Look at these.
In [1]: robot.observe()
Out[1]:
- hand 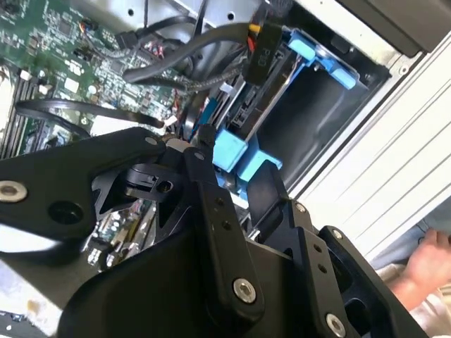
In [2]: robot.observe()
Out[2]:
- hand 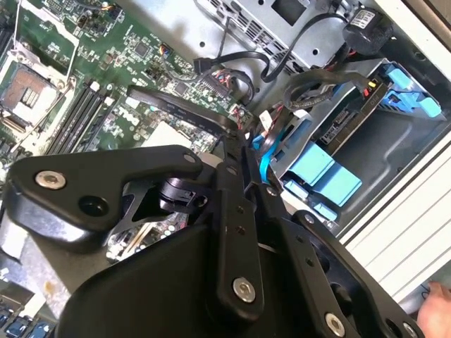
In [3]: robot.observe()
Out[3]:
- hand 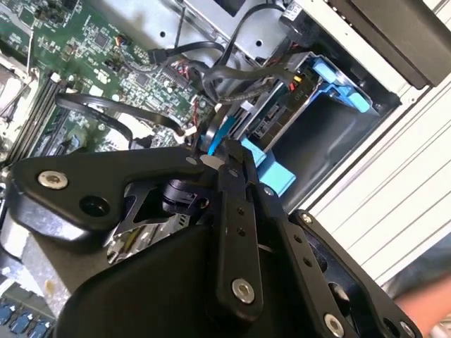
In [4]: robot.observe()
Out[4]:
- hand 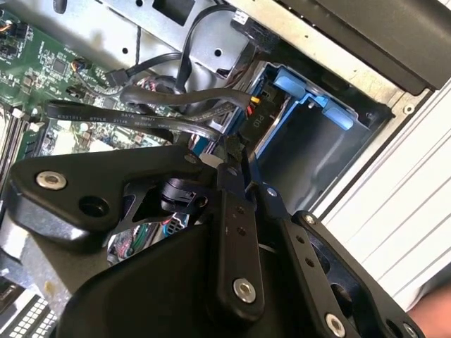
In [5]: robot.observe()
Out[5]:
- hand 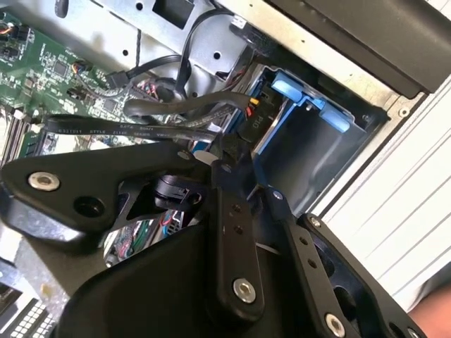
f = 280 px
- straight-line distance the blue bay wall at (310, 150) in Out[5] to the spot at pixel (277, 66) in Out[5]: 88mm
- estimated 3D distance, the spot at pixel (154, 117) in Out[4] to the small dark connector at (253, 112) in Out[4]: 53mm
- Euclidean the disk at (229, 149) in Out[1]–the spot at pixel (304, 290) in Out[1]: 129mm
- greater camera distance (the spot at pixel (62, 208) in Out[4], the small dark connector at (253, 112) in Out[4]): the small dark connector at (253, 112) in Out[4]
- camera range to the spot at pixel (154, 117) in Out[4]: 146mm
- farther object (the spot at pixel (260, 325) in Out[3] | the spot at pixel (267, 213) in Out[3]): the spot at pixel (267, 213) in Out[3]
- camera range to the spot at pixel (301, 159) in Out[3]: 261mm
